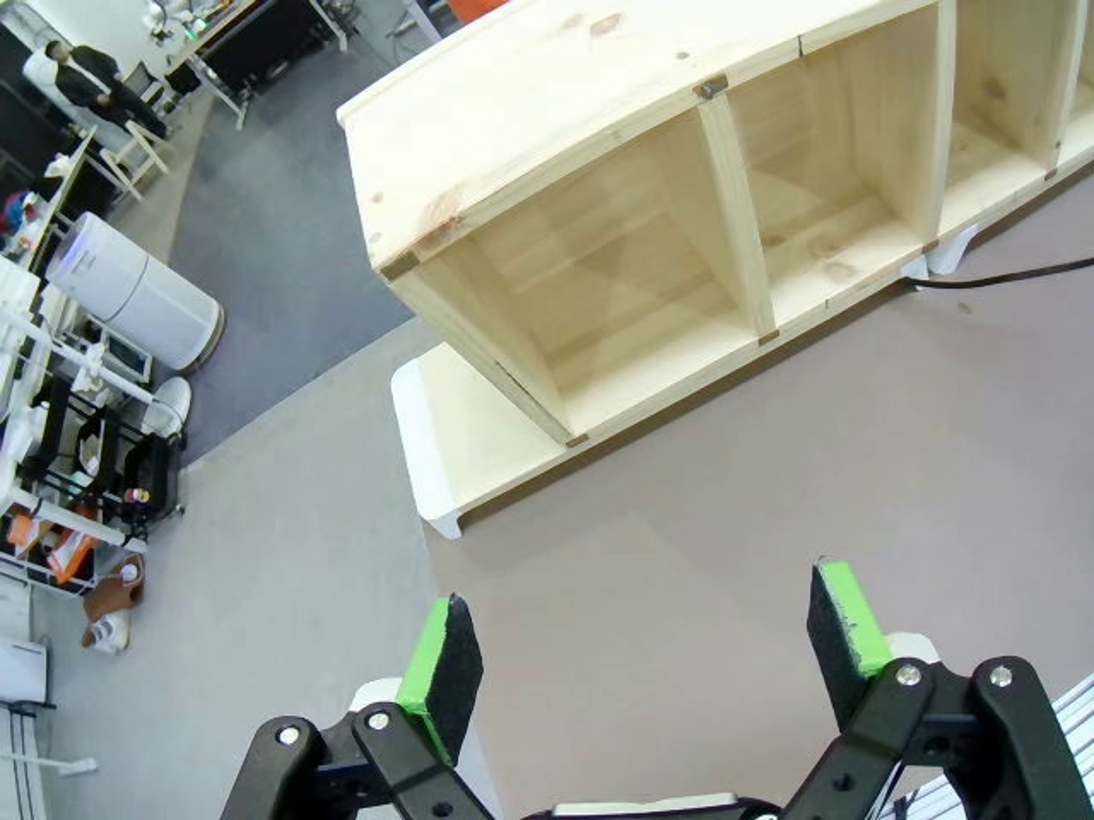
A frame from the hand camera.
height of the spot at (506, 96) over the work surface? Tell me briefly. It's 0.346 metres up.
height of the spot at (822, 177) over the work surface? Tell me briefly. It's 0.075 metres up.
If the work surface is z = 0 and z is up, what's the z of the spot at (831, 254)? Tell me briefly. Its height is 0.074 metres.
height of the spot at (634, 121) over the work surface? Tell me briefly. Its height is 0.334 metres.
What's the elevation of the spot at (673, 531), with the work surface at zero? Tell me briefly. It's 0.000 metres up.
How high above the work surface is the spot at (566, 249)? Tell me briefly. Its height is 0.103 metres.
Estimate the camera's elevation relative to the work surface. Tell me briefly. It's 0.531 metres up.
